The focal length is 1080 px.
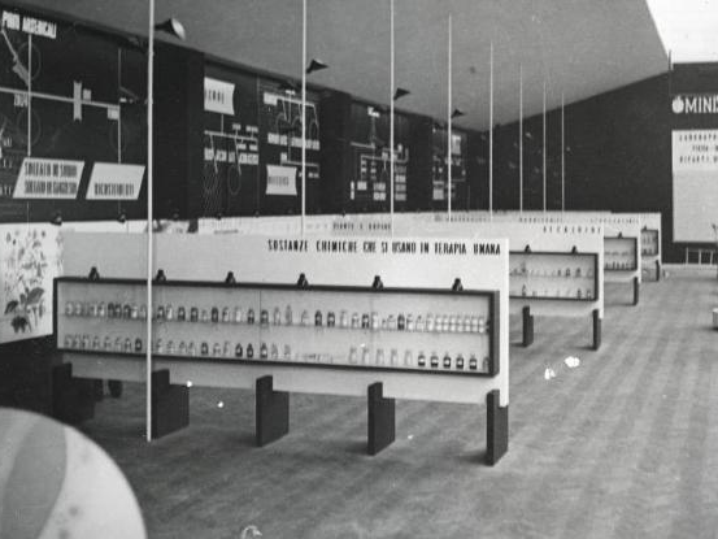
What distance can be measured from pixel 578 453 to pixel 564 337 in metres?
6.31

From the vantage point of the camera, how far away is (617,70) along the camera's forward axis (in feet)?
77.6

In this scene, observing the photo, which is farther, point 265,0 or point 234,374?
point 265,0

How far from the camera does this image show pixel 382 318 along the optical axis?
7.72 metres

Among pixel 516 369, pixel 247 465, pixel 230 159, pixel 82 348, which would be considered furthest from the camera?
pixel 230 159

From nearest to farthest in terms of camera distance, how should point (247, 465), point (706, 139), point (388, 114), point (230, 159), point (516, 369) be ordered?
point (247, 465), point (516, 369), point (230, 159), point (388, 114), point (706, 139)

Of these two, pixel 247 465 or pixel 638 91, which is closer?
pixel 247 465

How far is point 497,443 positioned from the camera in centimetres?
728

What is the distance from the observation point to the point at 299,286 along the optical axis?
311 inches

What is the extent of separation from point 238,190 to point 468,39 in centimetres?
433

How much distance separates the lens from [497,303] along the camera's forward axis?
747 centimetres

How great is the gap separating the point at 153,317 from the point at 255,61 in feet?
20.5

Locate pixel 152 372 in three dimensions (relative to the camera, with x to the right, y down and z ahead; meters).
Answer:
(-1.56, 0.77, 8.17)

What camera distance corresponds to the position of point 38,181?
31.5 feet

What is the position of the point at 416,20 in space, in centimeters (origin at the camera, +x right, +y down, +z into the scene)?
(73, -316, 1370)

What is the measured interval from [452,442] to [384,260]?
1431mm

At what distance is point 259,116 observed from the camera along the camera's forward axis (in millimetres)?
14837

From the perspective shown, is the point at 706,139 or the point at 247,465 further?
the point at 706,139

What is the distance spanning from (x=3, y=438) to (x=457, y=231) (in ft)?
31.1

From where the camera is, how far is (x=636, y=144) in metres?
26.0

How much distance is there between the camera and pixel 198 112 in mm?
12006

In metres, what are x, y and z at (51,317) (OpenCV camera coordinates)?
(-2.75, 0.43, 9.68)

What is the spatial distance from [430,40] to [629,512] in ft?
33.4
